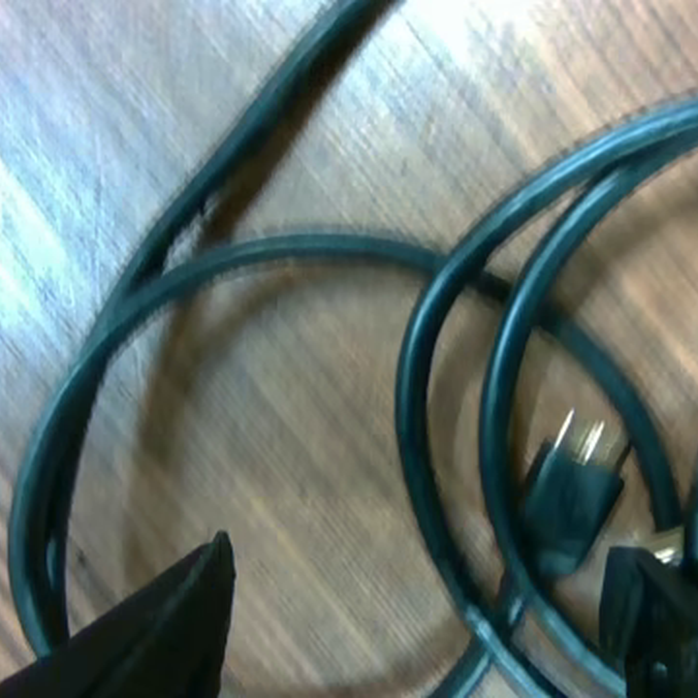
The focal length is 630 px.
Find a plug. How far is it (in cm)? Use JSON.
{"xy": [572, 485], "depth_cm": 11.1}
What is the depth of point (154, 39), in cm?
11.7
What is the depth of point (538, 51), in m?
0.111
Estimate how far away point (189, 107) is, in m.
0.117
